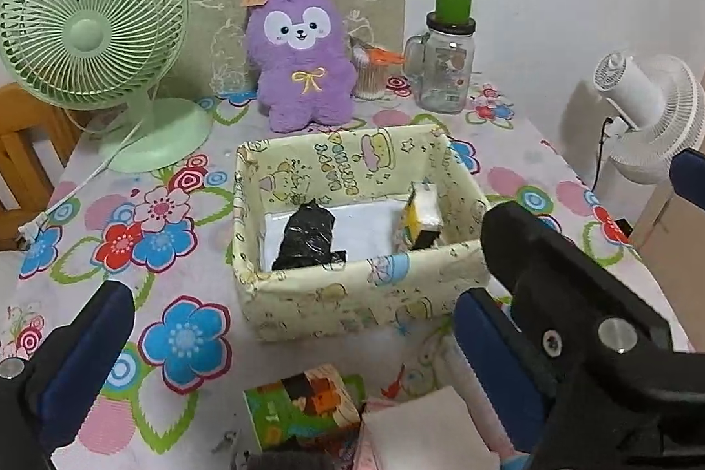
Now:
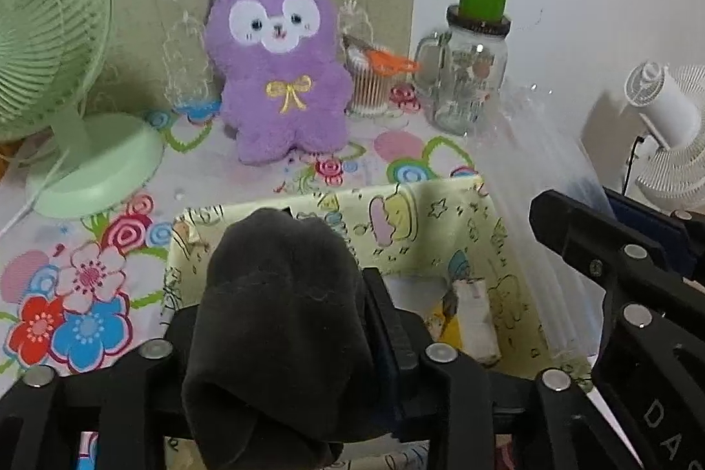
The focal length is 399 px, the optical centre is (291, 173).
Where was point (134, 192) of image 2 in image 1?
[191, 153]
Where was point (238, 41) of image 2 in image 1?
[271, 41]
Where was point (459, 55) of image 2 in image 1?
[441, 51]
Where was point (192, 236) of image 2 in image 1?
[249, 157]
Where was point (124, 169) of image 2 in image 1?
[184, 135]
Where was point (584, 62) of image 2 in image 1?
[559, 56]
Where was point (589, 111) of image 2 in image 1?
[568, 99]
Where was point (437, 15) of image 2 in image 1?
[421, 20]
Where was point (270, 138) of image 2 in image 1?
[295, 113]
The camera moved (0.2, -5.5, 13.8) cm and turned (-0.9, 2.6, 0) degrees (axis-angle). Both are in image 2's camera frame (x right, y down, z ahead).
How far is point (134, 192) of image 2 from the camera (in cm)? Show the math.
In image 1: (191, 153)
Lens distortion: too large to triangulate
Depth by eye ≈ 38.9 cm
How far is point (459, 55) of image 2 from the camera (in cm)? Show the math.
In image 1: (441, 51)
Lens distortion: too large to triangulate
Depth by eye ≈ 38.6 cm
